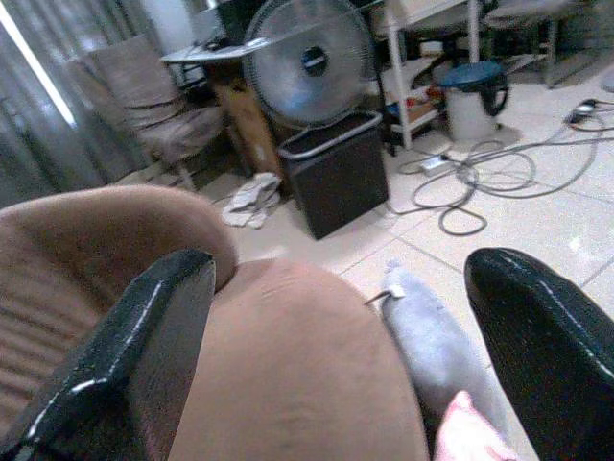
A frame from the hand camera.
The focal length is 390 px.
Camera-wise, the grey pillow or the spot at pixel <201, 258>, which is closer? The spot at pixel <201, 258>
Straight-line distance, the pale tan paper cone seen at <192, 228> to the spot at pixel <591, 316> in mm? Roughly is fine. Not in this picture
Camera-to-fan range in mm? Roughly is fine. 1335 mm
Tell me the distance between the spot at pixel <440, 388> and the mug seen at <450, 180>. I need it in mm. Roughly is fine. Not found
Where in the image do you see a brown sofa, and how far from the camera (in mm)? <289, 365>, 604 mm
